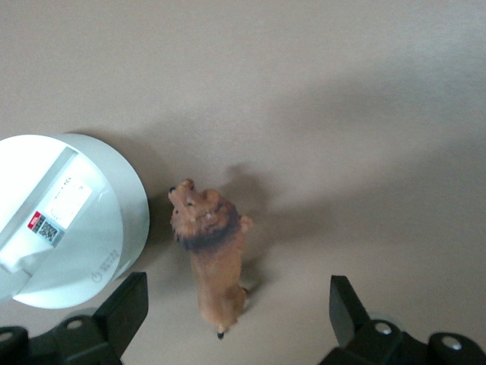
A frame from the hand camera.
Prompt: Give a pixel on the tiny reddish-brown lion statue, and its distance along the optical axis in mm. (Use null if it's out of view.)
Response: column 210, row 252, 158 millimetres

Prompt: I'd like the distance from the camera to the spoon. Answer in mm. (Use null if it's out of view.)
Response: null

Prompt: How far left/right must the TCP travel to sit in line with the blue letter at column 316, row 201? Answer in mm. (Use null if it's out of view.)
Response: null

